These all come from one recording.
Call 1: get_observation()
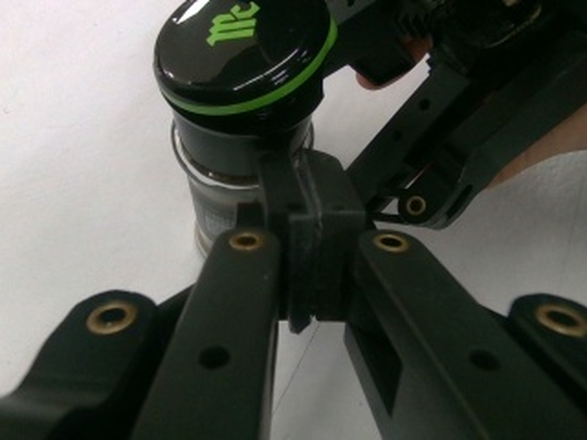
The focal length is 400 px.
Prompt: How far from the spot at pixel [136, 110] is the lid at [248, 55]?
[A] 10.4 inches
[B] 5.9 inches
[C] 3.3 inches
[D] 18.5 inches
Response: B

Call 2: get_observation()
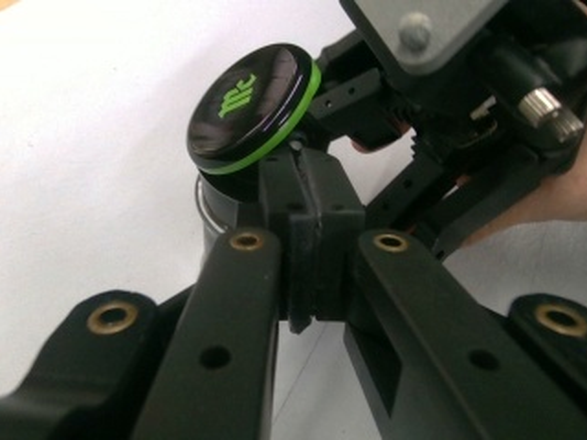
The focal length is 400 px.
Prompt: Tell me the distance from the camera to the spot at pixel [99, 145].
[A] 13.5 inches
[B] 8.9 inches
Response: B

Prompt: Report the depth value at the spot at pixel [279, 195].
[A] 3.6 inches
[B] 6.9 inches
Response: A

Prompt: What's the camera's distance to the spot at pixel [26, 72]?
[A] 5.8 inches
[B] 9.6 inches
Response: B

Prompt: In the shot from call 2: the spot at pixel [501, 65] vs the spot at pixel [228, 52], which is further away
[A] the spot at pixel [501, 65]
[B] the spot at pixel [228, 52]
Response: B

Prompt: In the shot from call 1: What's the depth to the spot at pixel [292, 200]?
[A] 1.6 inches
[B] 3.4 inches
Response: B

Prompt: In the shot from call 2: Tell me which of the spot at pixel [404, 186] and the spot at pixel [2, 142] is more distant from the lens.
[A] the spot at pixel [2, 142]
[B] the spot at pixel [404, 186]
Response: A

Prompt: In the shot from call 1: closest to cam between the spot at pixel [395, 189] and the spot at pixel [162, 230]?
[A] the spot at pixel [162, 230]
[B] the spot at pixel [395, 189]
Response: B

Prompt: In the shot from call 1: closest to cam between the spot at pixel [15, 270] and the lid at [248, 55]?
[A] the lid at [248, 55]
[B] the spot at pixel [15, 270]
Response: A

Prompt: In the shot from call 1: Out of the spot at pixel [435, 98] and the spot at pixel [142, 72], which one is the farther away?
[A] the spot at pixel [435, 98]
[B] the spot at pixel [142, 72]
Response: B

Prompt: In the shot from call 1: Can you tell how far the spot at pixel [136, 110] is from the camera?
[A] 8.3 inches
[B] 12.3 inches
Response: A

